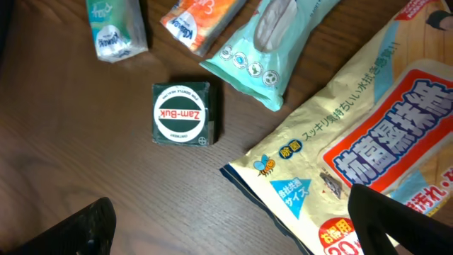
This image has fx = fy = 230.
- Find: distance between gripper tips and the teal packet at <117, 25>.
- I'd put it at 220 millimetres.
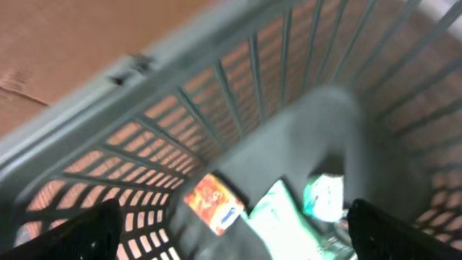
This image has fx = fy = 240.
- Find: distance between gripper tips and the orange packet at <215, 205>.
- I'd put it at 244 millimetres.
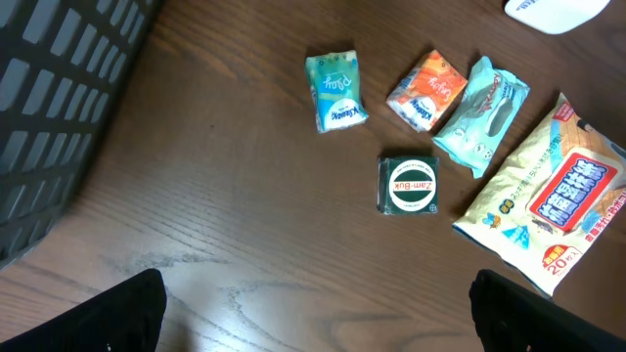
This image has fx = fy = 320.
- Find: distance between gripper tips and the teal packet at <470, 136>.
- I'd put it at 306 millimetres.
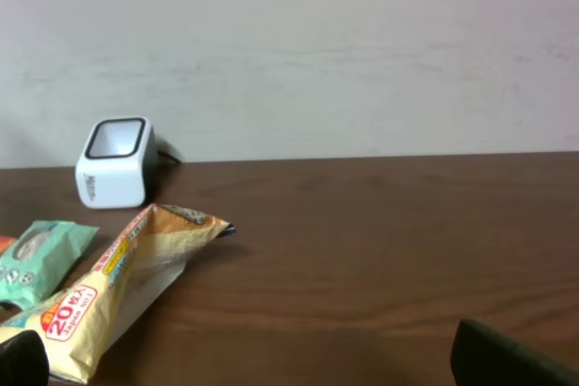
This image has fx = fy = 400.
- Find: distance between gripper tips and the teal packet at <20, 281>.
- I'd put it at 328 millimetres.
